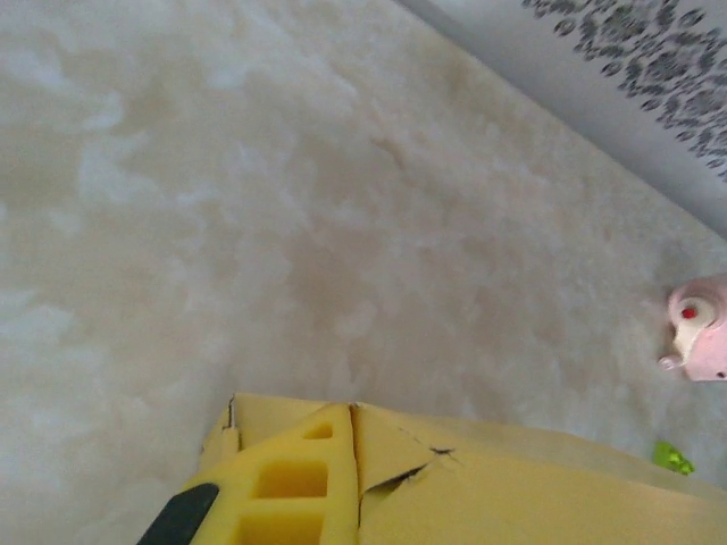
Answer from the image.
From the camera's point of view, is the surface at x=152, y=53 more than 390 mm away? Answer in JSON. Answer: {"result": false}
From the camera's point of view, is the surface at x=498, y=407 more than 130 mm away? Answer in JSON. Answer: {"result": true}
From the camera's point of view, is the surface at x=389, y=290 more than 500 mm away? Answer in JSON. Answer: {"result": false}
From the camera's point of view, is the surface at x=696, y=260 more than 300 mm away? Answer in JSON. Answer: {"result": true}
